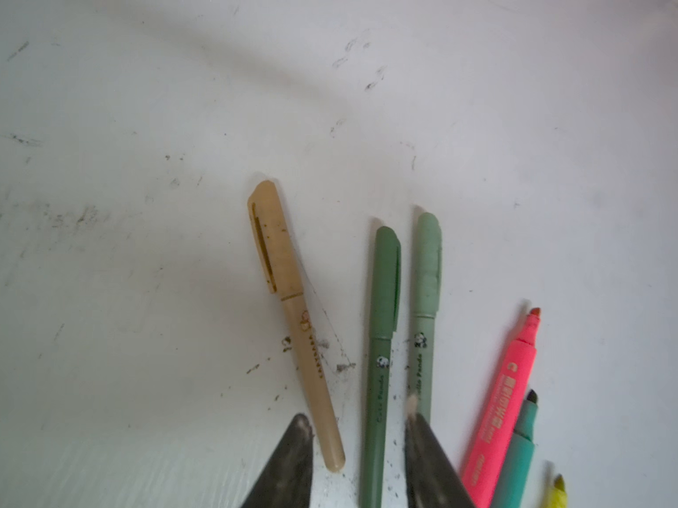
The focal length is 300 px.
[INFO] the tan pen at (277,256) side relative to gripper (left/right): Left.
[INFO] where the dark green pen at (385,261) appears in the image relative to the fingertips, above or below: Above.
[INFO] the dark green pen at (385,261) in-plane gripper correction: Right: 1.6 centimeters / up: 1.7 centimeters.
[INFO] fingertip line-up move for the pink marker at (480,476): Right: 6.4 centimeters / down: 7.4 centimeters.
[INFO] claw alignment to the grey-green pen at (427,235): Right: 4.1 centimeters / up: 2.4 centimeters.
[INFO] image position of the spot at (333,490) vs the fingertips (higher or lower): Lower.
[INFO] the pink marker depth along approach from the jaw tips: 2.9 centimeters.
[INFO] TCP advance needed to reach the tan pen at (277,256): 7.4 centimeters.
